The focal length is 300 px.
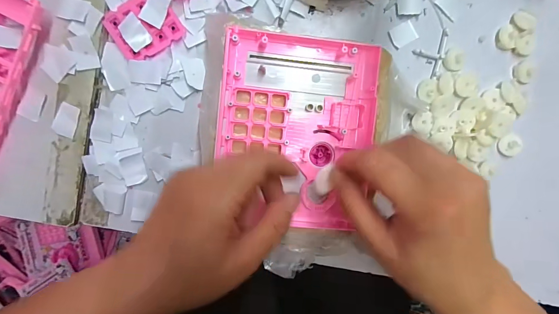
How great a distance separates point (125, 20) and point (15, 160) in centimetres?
18.7

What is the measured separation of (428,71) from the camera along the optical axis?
30.5 cm

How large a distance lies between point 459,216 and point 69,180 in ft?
1.049

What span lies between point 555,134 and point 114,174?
452mm

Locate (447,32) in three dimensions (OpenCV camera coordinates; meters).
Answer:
(0.165, -0.122, 0.298)

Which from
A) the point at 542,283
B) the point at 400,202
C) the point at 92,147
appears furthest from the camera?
the point at 542,283

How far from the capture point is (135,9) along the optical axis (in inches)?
10.73

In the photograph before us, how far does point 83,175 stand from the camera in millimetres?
292

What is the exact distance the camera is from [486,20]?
303mm

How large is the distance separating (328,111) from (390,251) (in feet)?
0.441

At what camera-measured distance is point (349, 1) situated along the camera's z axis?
0.293 m

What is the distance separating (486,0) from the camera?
301 millimetres

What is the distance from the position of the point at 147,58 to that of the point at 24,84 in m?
0.112

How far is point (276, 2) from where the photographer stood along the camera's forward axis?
0.279m

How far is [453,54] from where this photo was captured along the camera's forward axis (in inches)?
11.76

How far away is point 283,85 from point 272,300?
0.236 metres

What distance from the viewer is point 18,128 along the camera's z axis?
31.0 cm

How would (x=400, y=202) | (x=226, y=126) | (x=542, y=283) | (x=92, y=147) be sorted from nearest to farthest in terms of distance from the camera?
(x=400, y=202) → (x=226, y=126) → (x=92, y=147) → (x=542, y=283)

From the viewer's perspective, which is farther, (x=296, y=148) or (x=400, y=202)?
(x=296, y=148)

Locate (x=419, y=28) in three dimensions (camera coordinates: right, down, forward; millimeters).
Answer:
(137, -126, 298)

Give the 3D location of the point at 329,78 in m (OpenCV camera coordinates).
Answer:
(0.045, -0.070, 0.272)

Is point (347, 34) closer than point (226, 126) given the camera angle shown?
No

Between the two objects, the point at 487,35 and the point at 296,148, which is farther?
the point at 487,35
